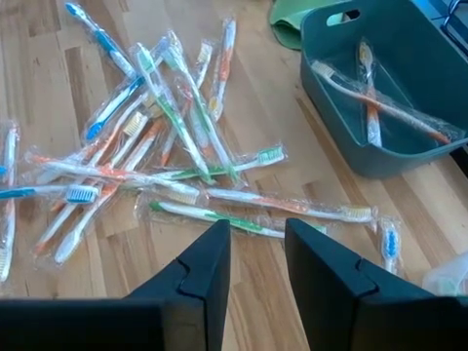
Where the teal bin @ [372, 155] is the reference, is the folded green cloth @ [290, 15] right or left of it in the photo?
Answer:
left
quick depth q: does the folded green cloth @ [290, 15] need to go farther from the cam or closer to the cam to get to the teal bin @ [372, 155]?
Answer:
closer
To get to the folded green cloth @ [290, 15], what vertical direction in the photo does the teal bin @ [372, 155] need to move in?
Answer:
up
